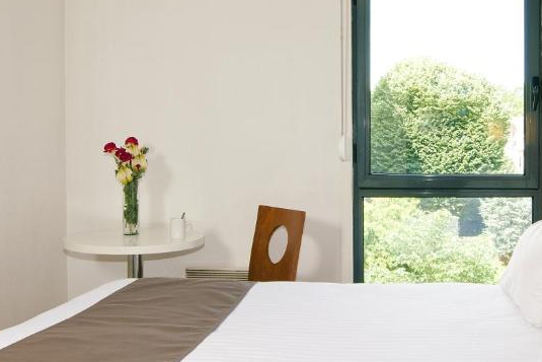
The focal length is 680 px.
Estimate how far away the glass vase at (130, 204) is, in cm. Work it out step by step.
Edges: (130, 181), (130, 235)
True size: about 28.4 cm
Size in the image = 235 - 181 = 54 px
Distance = focal length * true size / size in the image = 680 * 28.4 / 54 = 357.6 cm
